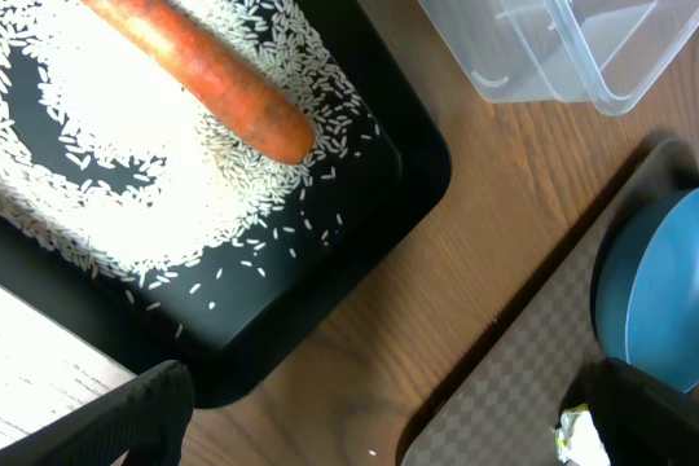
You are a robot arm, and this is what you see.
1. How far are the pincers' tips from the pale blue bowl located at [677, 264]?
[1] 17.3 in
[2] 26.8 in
1
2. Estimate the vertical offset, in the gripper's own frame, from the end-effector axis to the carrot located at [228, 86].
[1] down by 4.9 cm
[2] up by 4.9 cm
2
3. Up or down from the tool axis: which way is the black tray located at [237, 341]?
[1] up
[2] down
2
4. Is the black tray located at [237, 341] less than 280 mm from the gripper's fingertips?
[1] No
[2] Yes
2
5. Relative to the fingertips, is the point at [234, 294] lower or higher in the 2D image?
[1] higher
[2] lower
1
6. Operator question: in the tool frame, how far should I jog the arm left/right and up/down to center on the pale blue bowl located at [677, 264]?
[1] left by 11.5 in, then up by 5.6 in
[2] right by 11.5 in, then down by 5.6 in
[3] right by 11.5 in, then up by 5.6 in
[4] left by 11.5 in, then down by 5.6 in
2
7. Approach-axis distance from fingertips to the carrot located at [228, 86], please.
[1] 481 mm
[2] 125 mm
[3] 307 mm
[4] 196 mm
2
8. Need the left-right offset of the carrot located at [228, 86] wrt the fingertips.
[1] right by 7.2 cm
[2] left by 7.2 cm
2
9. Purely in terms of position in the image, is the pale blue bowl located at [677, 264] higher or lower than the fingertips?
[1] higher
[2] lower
1
